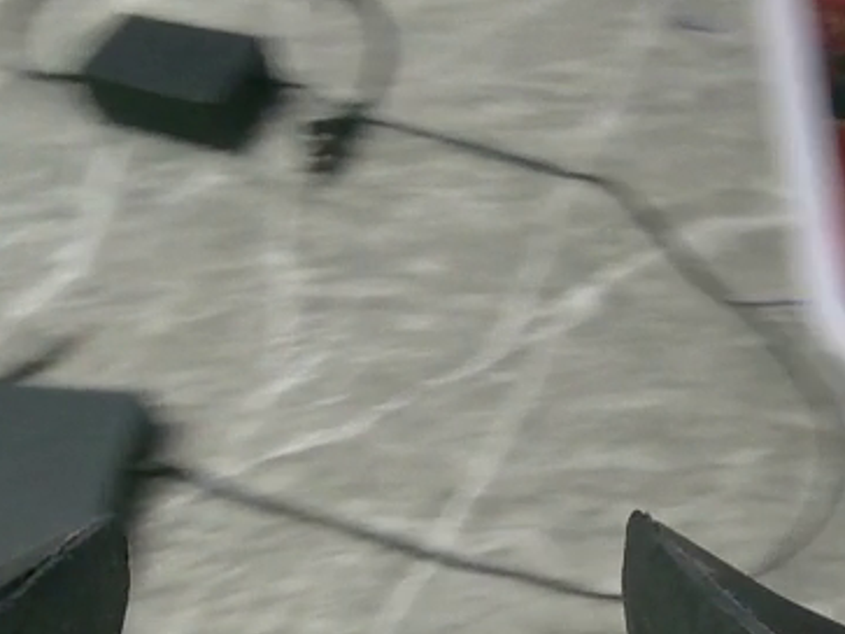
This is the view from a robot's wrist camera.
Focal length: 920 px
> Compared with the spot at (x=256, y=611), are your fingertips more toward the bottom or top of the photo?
Top.
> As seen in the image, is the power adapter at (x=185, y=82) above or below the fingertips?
Above.
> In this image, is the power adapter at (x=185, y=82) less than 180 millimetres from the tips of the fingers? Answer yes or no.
No.
